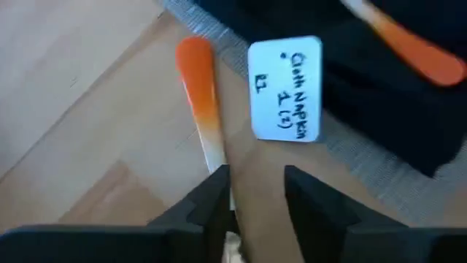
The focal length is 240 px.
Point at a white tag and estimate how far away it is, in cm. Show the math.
Location: (286, 88)
Edge pixels: (285, 38), (285, 140)
Size in the image = 140 - 38 = 102 px
Actual size: about 5.1 cm
Depth = focal length * actual size / size in the image = 240 * 5.1 / 102 = 12.0 cm
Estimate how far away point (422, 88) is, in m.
0.119
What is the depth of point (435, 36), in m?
0.122
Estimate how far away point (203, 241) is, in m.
0.054
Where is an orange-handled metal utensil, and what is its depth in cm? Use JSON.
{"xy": [202, 103], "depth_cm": 13.7}
